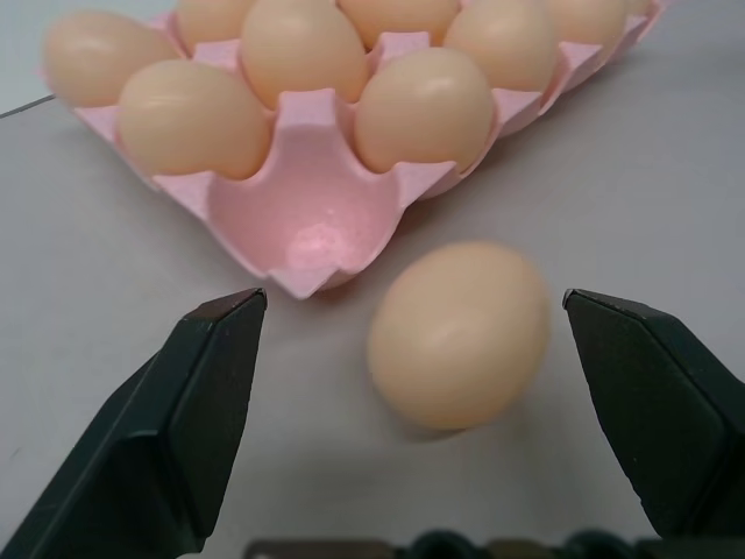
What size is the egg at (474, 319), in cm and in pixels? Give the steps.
Physical span ≈ 4.6 cm
Opposite edges: (390, 404), (531, 263)
Span in the image = sqrt((531 - 390)^2 + (404 - 263)^2) = 199 px
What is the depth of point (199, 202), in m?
0.12
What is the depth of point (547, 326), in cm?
10.3
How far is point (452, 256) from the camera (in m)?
0.10
